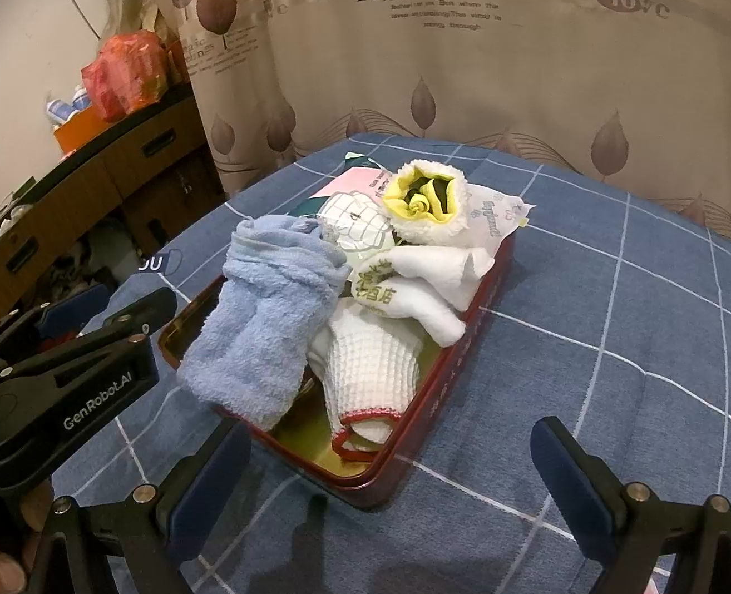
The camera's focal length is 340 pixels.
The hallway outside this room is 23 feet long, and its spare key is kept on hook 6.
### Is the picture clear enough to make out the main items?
Yes, the main items are reasonably clear, though the image looks a little soft.

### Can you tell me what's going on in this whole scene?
A dark red tray holding folded and rolled cloths sits on a blue fabric surface with white lines. Black gripper parts reach in from the left and bottom edges. Behind it are a beige curtain with a leaf pattern and a wooden cabinet with a red plastic bag on top.

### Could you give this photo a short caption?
Rolled cloths in a dark red tray

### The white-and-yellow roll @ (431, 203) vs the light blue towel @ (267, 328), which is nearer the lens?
light blue towel

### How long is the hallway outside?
23 feet

